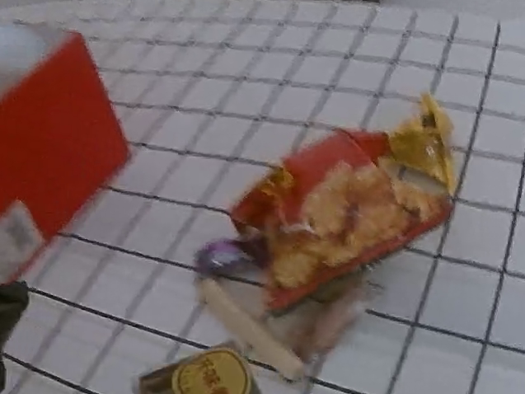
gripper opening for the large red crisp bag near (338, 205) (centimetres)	7
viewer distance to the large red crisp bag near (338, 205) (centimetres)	28
